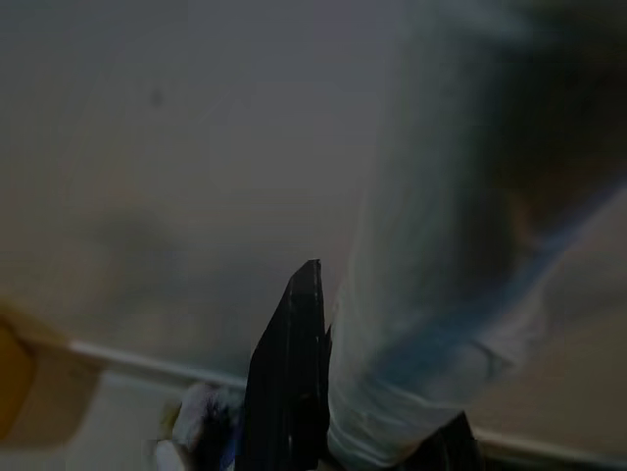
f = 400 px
Prompt: From where this photo was taken, how far away is the brush handle at x=421, y=295 in millimetres? Roughly is fine. Just the number.
Response: 74

Prompt: From where this photo was taken, how far away is pixel x=301, y=289 in millimetres? Roughly is fine. Just the number.
Response: 91

Prompt: From where this photo was taken, how far away is pixel x=307, y=294 in millimetres? Roughly is fine. Just the number.
Response: 89

Prompt: From where this photo was taken, how far away is pixel x=166, y=110 in millimetres? Roughly is fine. Just the number.
Response: 338

Prompt: From where this photo was taken, how far away is pixel x=534, y=217 in millimetres? Roughly is fine. Just the number.
Response: 107

Prompt: From where this photo was taken, how far away is pixel x=420, y=276 in millimetres? Roughly is fine. Just the number.
Response: 78

Prompt: Report the depth value at pixel x=480, y=234. (Unit: millimetres) Roughly is fine. Just the number.
Response: 88

Prompt: Determine the distance from the brush handle at x=421, y=295 to pixel x=480, y=234. (Unit: millimetres) Roughly is fine. Just the number.
Response: 25

